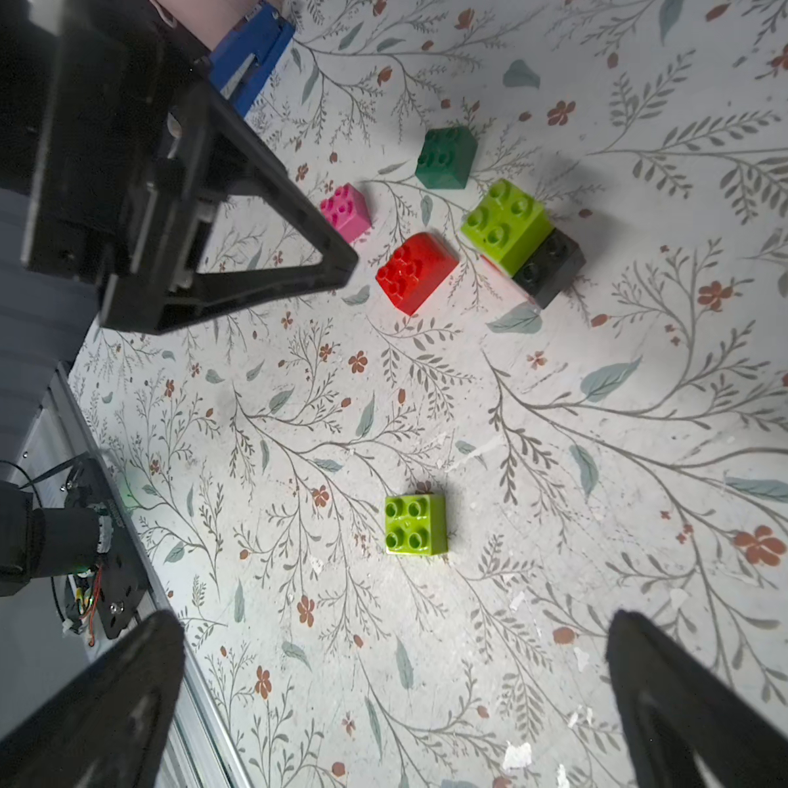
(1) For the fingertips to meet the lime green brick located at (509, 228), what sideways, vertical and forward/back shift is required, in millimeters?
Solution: 51 right; 56 up; 161 forward
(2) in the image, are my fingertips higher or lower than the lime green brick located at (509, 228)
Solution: lower
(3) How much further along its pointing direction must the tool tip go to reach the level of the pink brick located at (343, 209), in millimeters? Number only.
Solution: 304
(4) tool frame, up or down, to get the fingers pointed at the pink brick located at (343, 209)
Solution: up
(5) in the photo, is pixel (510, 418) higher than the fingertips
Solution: yes
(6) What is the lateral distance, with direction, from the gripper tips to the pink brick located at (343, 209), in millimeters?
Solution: 48 left
